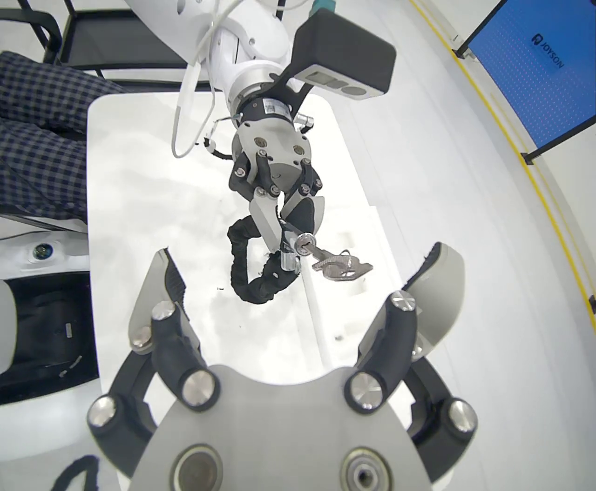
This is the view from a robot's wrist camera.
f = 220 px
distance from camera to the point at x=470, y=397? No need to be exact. 1.1 m
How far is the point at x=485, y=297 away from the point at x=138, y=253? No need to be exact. 1.8 m
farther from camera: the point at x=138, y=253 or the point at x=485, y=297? the point at x=485, y=297
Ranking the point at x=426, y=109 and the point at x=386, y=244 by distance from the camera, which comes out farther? the point at x=426, y=109
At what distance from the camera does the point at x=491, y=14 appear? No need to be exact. 1.9 m
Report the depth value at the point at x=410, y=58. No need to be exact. 2.0 m
